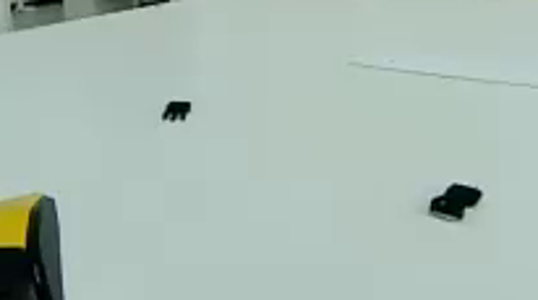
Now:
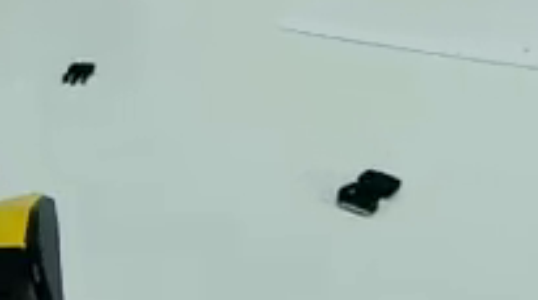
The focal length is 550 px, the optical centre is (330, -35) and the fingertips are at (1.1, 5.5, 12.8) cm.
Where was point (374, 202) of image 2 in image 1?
[461, 210]
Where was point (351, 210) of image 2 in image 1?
[441, 217]
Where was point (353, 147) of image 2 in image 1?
[433, 165]
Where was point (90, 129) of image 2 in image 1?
[187, 161]
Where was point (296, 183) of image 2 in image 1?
[384, 204]
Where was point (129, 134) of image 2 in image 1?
[225, 164]
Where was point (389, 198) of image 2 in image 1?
[474, 207]
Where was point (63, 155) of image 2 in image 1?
[162, 185]
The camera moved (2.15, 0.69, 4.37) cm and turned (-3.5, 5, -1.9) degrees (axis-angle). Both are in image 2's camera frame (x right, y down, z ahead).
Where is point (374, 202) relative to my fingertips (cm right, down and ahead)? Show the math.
In image 1: (461, 210)
Lens distortion: too large to triangulate
Estimated depth: about 24.7 cm
Right of the camera: about 2.1 cm
Down from the camera: about 11.4 cm
From the fingertips = (right, down, depth) - fingertips = (2.1, 11.4, 24.7) - (1.1, 5.5, 12.8) = (1.0, 5.9, 11.9) cm
Between the fingers? no
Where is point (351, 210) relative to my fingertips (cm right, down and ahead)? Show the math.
In image 1: (441, 217)
Lens distortion: too large to triangulate
Estimated depth: about 25.3 cm
Right of the camera: about 1.0 cm
Down from the camera: about 12.1 cm
From the fingertips = (right, down, depth) - fingertips = (1.0, 12.1, 25.3) - (1.1, 5.5, 12.8) = (-0.1, 6.6, 12.5) cm
Between the fingers? no
